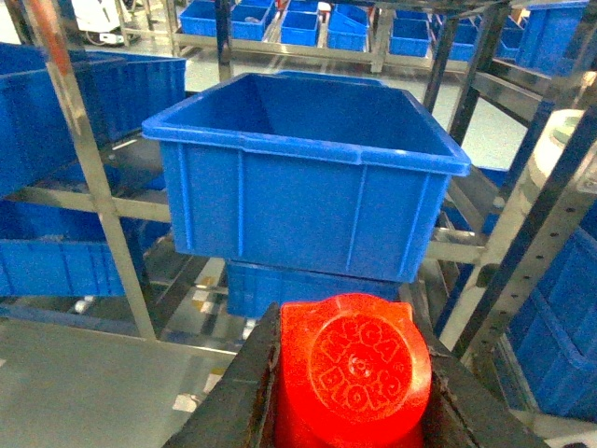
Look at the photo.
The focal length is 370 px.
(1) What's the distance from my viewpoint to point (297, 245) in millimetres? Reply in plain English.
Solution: Looking through the camera, point (297, 245) is about 467 millimeters away.
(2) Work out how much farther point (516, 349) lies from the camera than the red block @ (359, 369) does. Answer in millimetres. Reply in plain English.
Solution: Subtracting the depth of the red block @ (359, 369) from that of point (516, 349) gives 797 millimeters.
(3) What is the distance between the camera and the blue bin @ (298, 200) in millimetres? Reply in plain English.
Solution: The blue bin @ (298, 200) is at a depth of 431 millimeters.
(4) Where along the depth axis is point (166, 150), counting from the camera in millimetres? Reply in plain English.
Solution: The distance from the camera to point (166, 150) is 421 millimeters.
